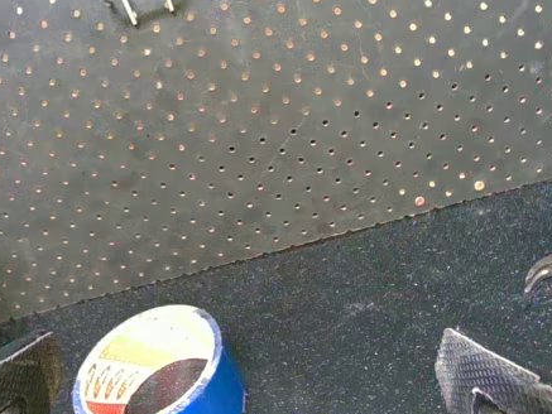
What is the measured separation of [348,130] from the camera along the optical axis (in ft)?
1.097

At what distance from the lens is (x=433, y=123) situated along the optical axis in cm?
33.6

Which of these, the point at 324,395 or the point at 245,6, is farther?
the point at 245,6

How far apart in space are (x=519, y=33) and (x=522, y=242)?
0.503 ft

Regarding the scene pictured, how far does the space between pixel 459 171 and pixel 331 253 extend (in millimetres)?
126

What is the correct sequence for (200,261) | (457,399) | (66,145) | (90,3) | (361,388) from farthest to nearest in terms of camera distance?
(200,261), (66,145), (90,3), (361,388), (457,399)

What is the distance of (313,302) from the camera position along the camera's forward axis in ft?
1.025

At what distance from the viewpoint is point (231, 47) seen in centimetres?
30.2

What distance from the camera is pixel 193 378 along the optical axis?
0.279 metres

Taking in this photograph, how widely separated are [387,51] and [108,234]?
0.277 m

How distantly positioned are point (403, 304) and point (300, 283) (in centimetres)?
8.2

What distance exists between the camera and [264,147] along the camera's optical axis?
1.103ft

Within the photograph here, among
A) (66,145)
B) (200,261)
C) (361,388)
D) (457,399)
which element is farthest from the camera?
(200,261)

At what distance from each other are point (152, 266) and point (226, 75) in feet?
0.617

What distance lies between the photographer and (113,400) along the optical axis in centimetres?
25.6

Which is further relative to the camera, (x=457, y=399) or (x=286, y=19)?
(x=286, y=19)

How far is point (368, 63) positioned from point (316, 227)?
0.141m

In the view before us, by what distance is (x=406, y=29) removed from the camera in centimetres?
30.6

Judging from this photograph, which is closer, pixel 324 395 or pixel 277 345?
pixel 324 395

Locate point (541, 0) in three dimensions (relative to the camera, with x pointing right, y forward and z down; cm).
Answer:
(18.8, 30.6, -14.7)

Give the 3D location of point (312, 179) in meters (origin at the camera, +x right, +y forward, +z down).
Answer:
(0.030, 0.351, -0.023)

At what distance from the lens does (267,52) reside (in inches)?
12.01

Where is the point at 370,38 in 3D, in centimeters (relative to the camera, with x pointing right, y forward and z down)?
(6.8, 30.6, -12.3)
